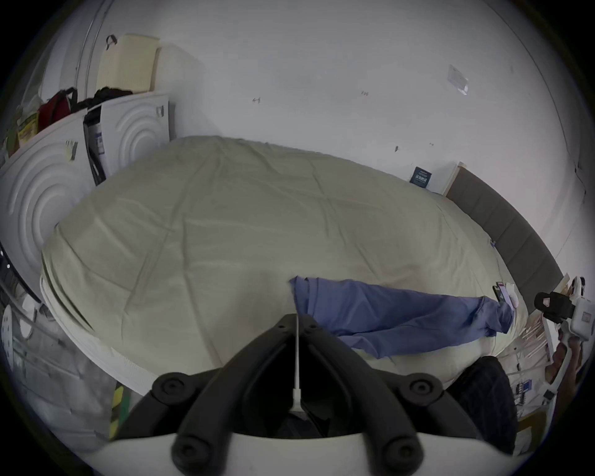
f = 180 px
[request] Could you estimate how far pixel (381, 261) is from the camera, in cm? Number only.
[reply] 37.0
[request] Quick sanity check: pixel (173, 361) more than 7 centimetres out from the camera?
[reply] Yep
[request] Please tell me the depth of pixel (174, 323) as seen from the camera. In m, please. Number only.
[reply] 0.189
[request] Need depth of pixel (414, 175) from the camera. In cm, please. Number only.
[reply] 112.0
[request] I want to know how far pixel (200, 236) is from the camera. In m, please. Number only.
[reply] 0.316
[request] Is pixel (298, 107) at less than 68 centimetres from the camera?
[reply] Nope
